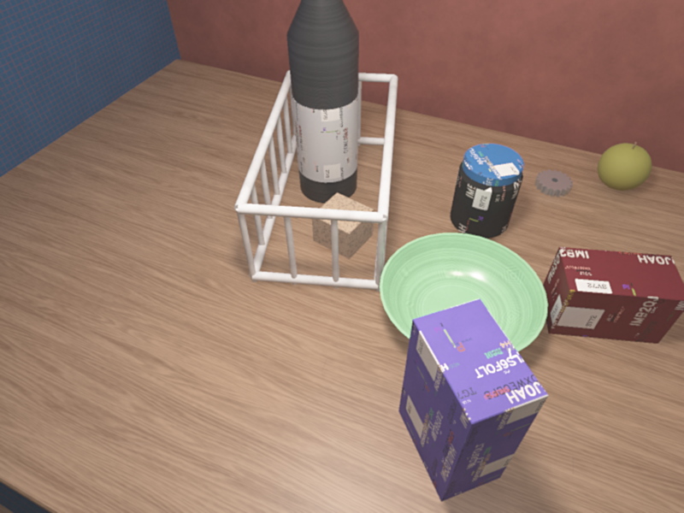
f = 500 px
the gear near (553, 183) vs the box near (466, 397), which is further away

the gear

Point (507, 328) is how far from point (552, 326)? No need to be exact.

roughly 5 cm

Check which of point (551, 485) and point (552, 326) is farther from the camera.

point (552, 326)

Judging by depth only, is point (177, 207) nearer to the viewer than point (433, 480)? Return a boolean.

false

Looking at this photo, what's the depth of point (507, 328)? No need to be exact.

roughly 58 cm

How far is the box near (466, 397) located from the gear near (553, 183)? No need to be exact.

roughly 51 cm

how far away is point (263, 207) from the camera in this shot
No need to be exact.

roughly 55 cm

